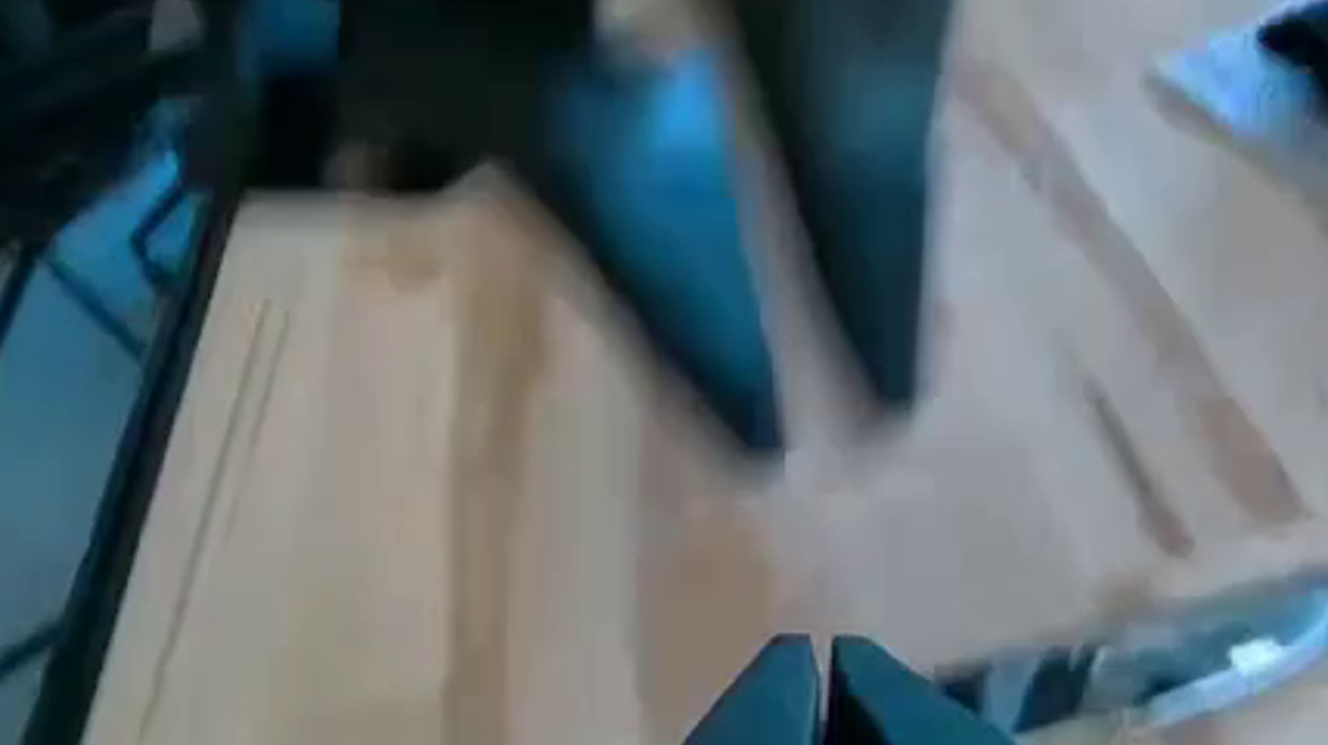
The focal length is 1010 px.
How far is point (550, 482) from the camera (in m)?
0.25
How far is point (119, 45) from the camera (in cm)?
47.8
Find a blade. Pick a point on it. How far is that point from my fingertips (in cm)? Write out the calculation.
Where the fingertips would meet: pixel (837, 682), depth ≈ 10.9 cm
Blade: pixel (1193, 659), depth ≈ 17.4 cm
Ahead = object depth − fingertip depth = 17.4 − 10.9 = 6.5 cm
Right of the fingertips ≈ 6.8 cm
Down from the fingertips ≈ 0.7 cm
Total distance = √(ahead² + right² + down²) = √(6.5² + 6.8² + 0.7²) = 9.4 cm
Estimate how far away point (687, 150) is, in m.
0.16
